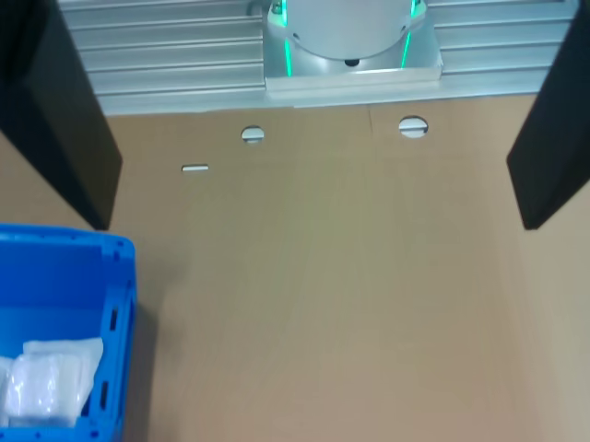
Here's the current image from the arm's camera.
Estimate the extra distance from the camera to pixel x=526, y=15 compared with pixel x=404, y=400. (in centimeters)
24.4cm
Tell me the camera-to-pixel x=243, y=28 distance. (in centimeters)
70.5cm
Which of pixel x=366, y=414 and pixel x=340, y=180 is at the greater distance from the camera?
pixel x=340, y=180
